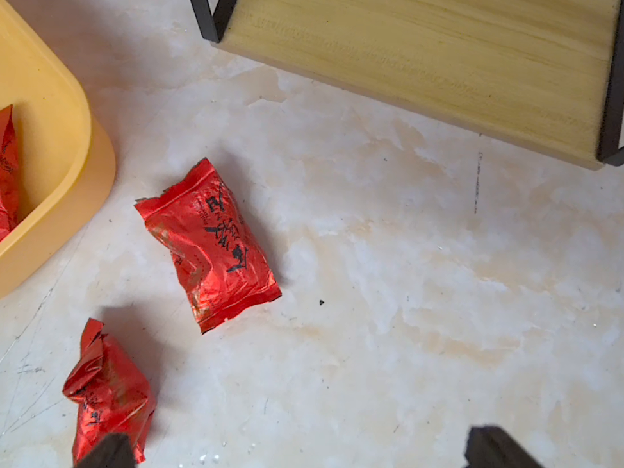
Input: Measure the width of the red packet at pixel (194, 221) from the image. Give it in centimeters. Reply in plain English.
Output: It's about 5.3 centimeters across.
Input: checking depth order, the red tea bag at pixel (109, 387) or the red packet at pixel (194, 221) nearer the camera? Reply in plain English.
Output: Looks like the red tea bag.
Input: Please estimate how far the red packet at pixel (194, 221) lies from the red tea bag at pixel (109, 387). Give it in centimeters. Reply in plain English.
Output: 9.9 centimeters
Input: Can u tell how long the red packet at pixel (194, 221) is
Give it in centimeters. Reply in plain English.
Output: That's around 8.7 centimeters.
